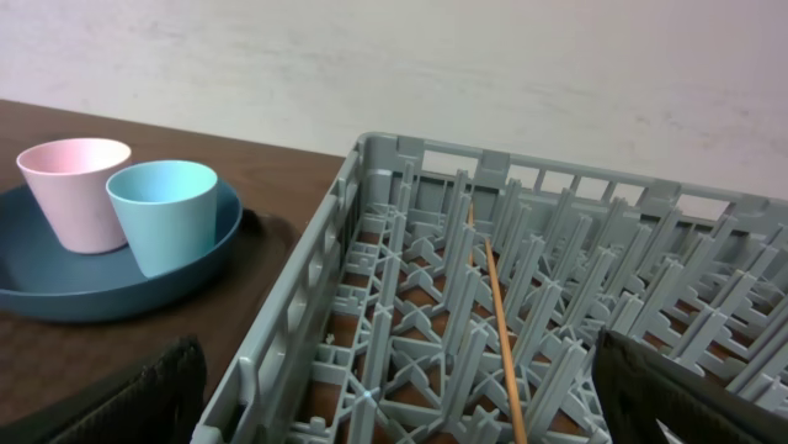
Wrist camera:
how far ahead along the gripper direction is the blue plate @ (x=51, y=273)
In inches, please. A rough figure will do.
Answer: Looks like 8 in.
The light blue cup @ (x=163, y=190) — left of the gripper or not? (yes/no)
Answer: yes
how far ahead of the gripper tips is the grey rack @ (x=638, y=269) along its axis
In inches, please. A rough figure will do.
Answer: 12 in more.
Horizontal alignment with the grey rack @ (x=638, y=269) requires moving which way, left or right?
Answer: From what I can see, right.
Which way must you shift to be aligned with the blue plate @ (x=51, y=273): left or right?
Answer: Going by the photo, left.
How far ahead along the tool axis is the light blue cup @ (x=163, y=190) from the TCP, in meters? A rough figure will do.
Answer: It's 0.24 m.
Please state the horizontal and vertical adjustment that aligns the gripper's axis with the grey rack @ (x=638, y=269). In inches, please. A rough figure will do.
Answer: The sideways and vertical offset from the gripper's axis to the grey rack @ (x=638, y=269) is 10 in right and 6 in down.
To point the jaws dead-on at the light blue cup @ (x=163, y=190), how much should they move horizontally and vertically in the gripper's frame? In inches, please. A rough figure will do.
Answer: Shift 8 in left and 2 in down.
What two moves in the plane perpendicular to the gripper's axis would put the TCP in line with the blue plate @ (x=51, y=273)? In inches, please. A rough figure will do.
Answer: The gripper should go 11 in left and 4 in down.
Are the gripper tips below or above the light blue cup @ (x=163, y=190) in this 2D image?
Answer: In the 2D image, the gripper tips are below the light blue cup @ (x=163, y=190).
